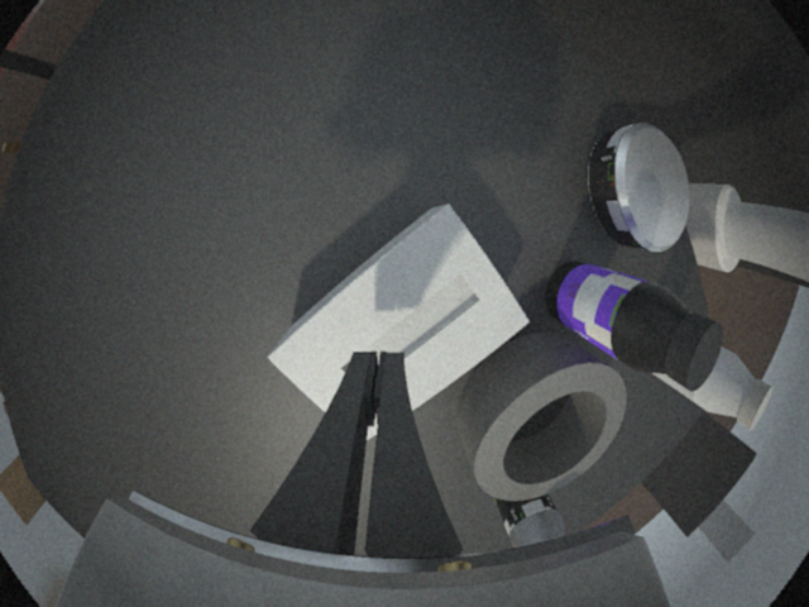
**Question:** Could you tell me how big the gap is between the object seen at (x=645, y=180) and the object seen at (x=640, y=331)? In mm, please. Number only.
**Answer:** 27

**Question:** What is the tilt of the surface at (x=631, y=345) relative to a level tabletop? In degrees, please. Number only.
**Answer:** 71

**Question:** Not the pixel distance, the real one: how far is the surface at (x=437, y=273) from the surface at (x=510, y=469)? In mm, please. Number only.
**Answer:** 144

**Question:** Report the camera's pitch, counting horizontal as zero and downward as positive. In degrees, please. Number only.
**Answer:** 74

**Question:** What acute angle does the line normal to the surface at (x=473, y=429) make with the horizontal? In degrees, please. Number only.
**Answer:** 0

